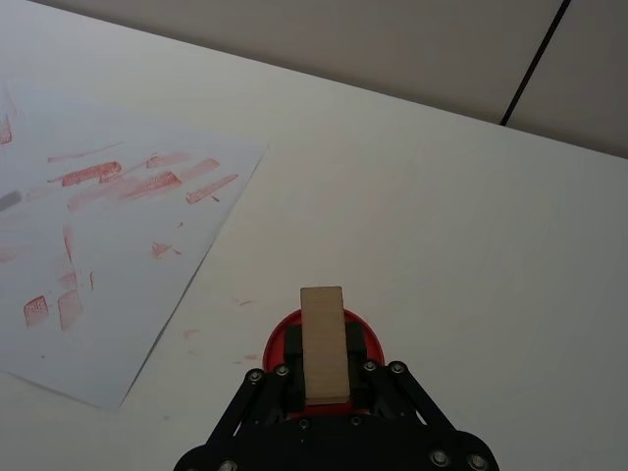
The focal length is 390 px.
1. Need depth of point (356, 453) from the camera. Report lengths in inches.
Around 3.9 in
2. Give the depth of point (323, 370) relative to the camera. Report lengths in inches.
Around 5.9 in
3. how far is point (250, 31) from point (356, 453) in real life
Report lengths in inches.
Around 14.5 in
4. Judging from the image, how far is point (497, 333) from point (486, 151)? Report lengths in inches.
Around 5.6 in
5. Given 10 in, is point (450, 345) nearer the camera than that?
Yes
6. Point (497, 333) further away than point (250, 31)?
No
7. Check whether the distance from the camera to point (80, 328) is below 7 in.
No
